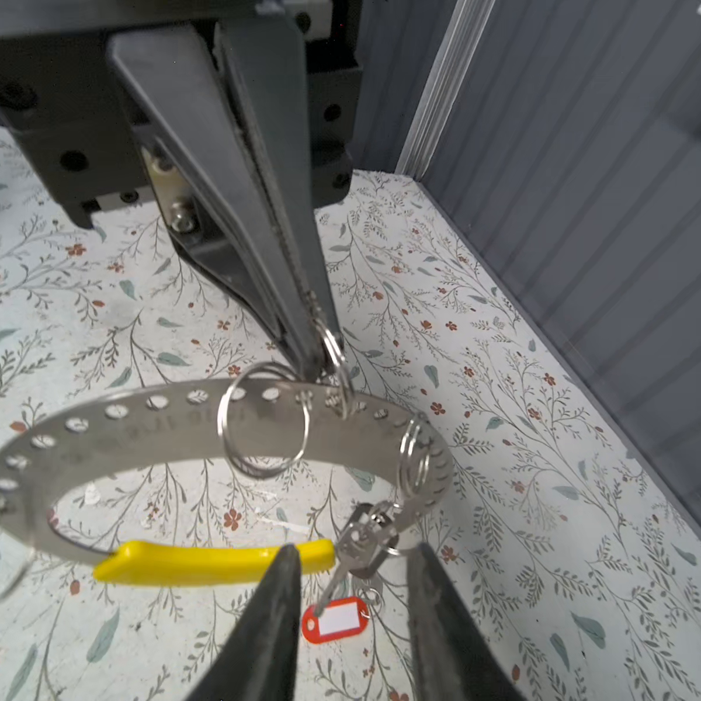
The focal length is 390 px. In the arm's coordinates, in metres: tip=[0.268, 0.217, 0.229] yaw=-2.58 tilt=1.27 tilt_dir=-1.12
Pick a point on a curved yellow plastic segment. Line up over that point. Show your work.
Curved yellow plastic segment: at (150, 573)
Going straight down, the gripper lands at: (239, 688)
Offset right in the picture ≈ -0.049 m
Offset up in the picture ≈ 0.008 m
Picture right, in the arm's axes = (cos(yaw), sin(yaw)) = (cos(-2.58), sin(-2.58)) = (-0.846, -0.533)
Picture up, in the arm's axes = (-sin(yaw), cos(yaw)) = (0.533, -0.846)
Move = offset right × picture right + offset up × picture up = -0.049 × (-0.846, -0.533) + 0.008 × (0.533, -0.846) = (0.046, 0.019) m
Target = tip + move = (0.268, 0.217) + (0.046, 0.019) = (0.314, 0.236) m
Distance to move = √(0.046² + 0.019²) = 0.050 m
Lined up before the move (within 0.02 m)? 0.050 ≥ 0.02, so no
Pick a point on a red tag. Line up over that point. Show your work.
Red tag: at (344, 619)
Going straight down, the gripper lands at: (239, 688)
Offset right in the picture ≈ 0.066 m
Offset up in the picture ≈ 0.038 m
Picture right, in the arm's axes = (cos(yaw), sin(yaw)) = (cos(-2.58), sin(-2.58)) = (-0.846, -0.533)
Picture up, in the arm's axes = (-sin(yaw), cos(yaw)) = (0.533, -0.846)
Move = offset right × picture right + offset up × picture up = 0.066 × (-0.846, -0.533) + 0.038 × (0.533, -0.846) = (-0.036, -0.067) m
Target = tip + move = (0.268, 0.217) + (-0.036, -0.067) = (0.232, 0.150) m
Distance to move = √((-0.036)² + (-0.067)²) = 0.076 m
Lined up before the move (within 0.02 m)? 0.076 ≥ 0.02, so no
